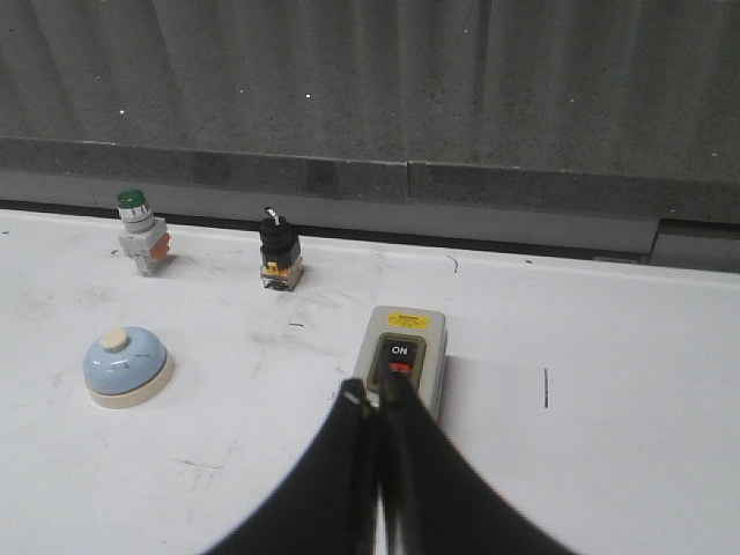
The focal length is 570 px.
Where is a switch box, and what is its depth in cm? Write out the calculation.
Pixel: (405, 341)
Edge pixels: (360, 352), (443, 365)
Apparent size = sqrt((443 - 360)^2 + (365 - 352)^2) = 84 px
Actual size: about 5.7 cm
Distance from the camera = focal length * actual size / apparent size = 570 * 5.7 / 84 = 38.7 cm
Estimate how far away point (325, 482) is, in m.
0.07
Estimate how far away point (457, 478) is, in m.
0.07
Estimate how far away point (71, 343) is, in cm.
48.2
